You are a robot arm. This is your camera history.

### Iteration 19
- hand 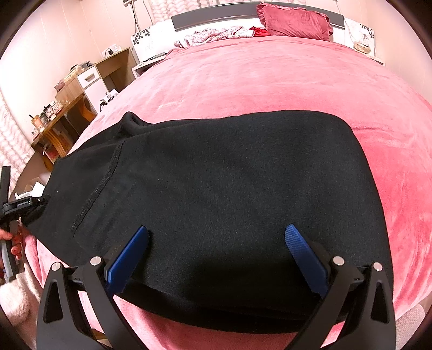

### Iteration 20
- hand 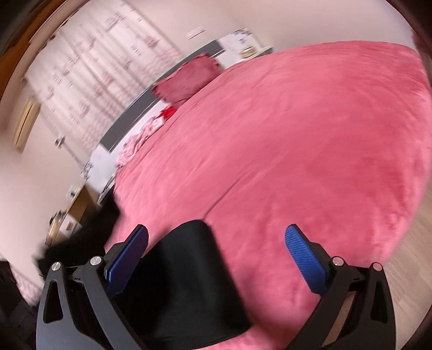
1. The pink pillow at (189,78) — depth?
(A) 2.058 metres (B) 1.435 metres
(B) 1.435 metres
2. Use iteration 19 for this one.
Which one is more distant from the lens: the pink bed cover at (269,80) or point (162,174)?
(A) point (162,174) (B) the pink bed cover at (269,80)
(B) the pink bed cover at (269,80)
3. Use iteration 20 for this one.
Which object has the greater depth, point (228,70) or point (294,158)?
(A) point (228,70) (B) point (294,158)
(A) point (228,70)
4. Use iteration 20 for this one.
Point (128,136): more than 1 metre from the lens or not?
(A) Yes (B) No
(A) Yes
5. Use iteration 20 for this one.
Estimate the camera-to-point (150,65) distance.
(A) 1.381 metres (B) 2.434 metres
(A) 1.381 metres
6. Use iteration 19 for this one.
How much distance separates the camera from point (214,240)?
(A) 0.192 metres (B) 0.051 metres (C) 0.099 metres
(C) 0.099 metres
